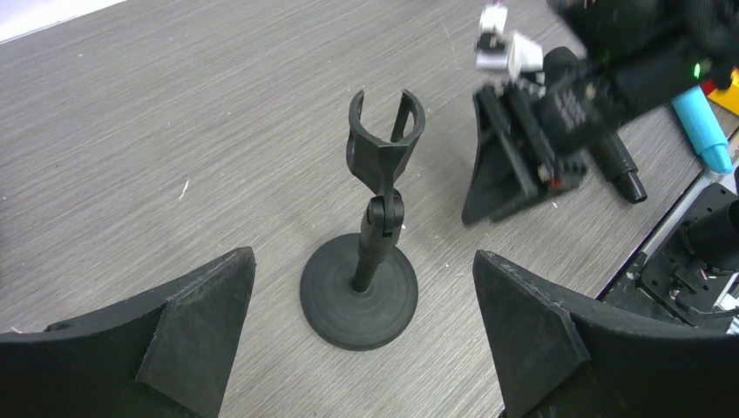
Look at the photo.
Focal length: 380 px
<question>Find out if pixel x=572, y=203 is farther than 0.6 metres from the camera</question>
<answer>no</answer>
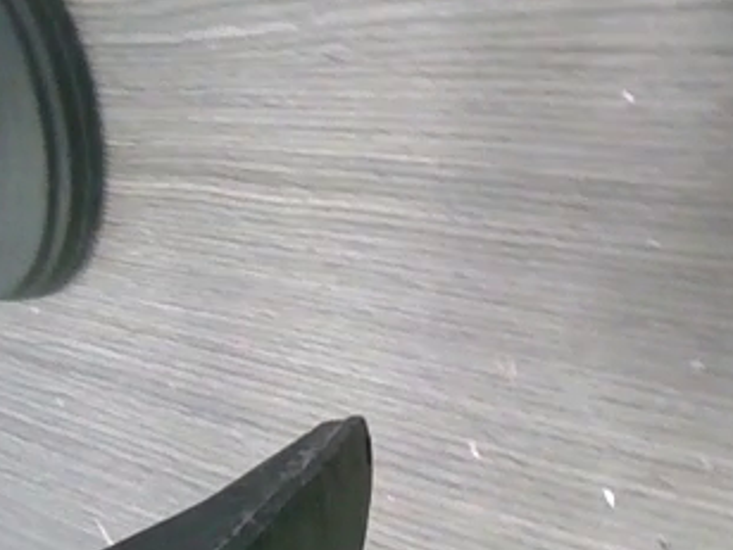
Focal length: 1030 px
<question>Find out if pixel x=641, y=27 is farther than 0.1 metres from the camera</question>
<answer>yes</answer>
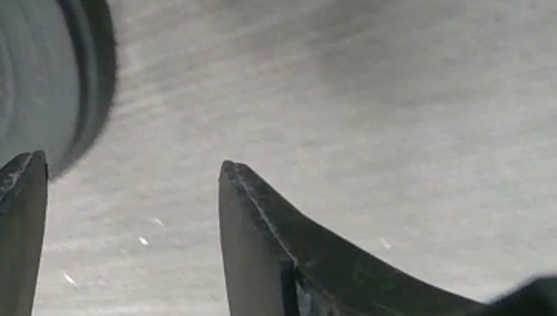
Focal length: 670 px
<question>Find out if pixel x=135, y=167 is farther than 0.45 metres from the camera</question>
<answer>no</answer>
